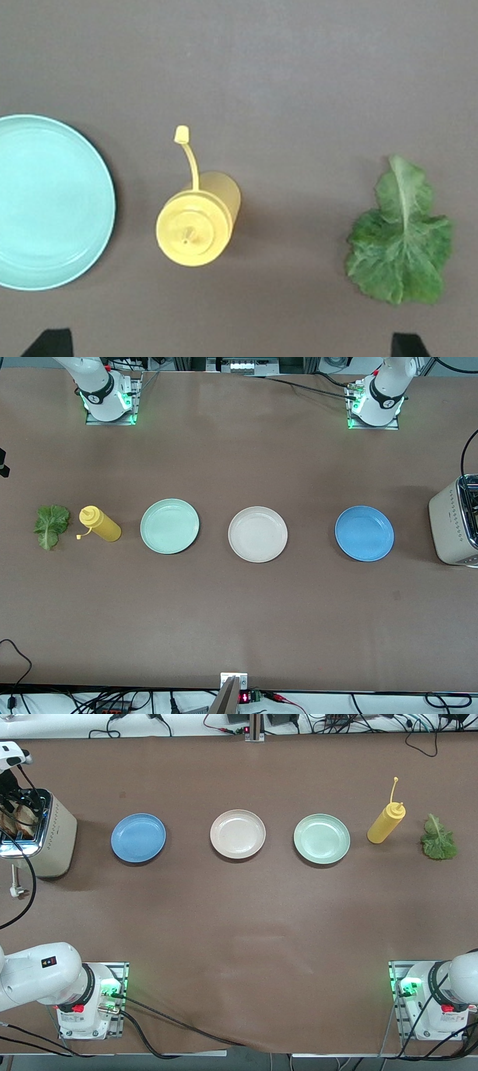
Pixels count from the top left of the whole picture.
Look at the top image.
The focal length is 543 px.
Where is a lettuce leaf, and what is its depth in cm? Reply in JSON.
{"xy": [402, 237], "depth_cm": 59.3}
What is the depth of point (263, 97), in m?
0.608
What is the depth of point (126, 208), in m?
0.622
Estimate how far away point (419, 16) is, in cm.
59.8
